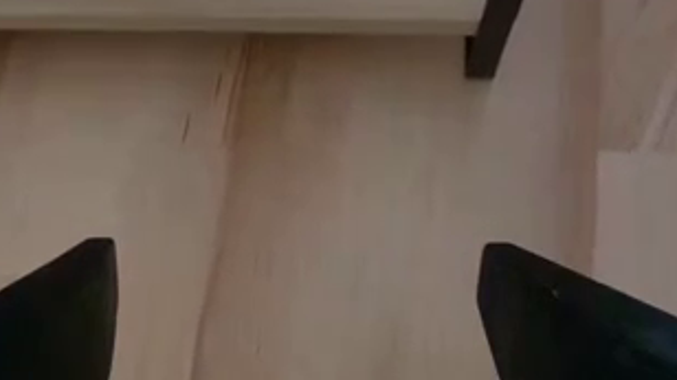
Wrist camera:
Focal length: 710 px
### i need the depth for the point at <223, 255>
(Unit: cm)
27.6cm

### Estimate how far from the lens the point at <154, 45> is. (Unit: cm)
30.1cm

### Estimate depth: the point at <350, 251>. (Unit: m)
0.274m

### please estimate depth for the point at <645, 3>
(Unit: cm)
29.1cm

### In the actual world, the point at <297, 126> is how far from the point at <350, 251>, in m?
0.055m

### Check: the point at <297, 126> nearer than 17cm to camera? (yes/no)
No

